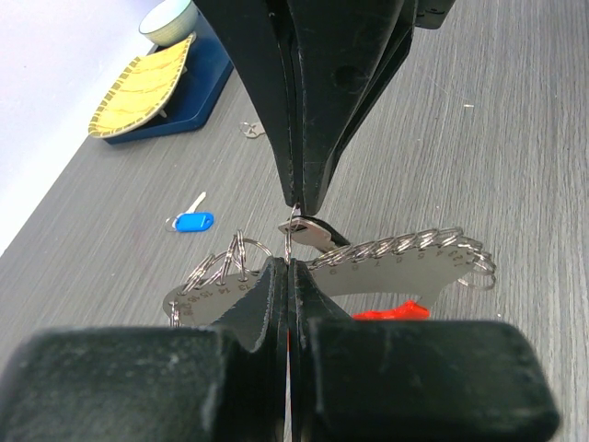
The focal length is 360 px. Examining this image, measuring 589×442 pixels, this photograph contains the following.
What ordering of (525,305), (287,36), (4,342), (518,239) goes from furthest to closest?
1. (4,342)
2. (518,239)
3. (525,305)
4. (287,36)

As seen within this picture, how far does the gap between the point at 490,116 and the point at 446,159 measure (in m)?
0.056

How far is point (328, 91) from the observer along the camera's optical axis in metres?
0.093

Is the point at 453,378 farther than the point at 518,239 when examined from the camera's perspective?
No

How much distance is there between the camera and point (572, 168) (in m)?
0.258

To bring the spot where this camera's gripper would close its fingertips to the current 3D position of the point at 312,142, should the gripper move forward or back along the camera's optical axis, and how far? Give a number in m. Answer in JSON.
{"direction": "back", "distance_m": 0.037}

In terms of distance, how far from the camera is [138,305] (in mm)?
362

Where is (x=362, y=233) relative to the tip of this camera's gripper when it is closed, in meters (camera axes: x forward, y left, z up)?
(0.152, -0.059, 0.010)

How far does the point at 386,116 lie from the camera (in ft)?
1.179

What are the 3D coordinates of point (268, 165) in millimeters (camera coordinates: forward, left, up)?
(392, 29, 62)

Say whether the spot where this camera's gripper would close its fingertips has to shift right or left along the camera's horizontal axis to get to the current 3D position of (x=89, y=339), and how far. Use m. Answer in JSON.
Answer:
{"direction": "left", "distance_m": 0.016}

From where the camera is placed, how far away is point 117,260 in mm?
412

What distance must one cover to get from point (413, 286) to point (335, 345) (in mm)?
157

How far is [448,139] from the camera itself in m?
0.315

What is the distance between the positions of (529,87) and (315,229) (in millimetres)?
272

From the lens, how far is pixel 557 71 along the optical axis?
0.306m

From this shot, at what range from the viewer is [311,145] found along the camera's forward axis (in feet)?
0.374

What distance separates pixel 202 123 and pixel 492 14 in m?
0.359

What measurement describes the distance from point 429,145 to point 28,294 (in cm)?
49.7

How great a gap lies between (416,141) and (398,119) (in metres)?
0.036

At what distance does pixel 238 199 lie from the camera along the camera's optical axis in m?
0.383

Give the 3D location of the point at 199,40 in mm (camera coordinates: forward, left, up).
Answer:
(626, 168, 317)

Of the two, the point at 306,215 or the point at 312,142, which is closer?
the point at 312,142

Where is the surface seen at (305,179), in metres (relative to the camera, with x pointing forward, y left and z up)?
(0.130, -0.003, 0.016)

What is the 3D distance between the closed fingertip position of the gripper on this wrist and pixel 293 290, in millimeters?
43

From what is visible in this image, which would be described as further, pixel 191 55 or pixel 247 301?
pixel 191 55

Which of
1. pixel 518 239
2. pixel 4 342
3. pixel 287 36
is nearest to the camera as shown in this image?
pixel 287 36
